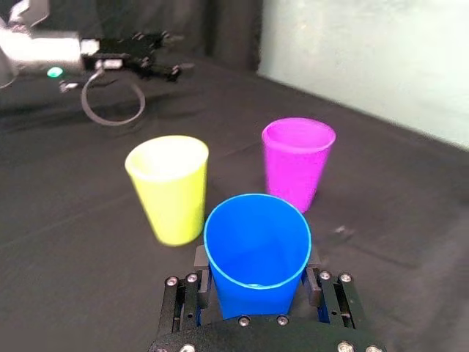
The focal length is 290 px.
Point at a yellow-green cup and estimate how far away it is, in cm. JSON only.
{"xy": [169, 188], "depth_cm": 21.0}
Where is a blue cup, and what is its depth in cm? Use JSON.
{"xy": [256, 235], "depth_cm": 19.0}
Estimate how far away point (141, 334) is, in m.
0.197
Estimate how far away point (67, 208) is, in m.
0.301
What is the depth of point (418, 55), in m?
0.637
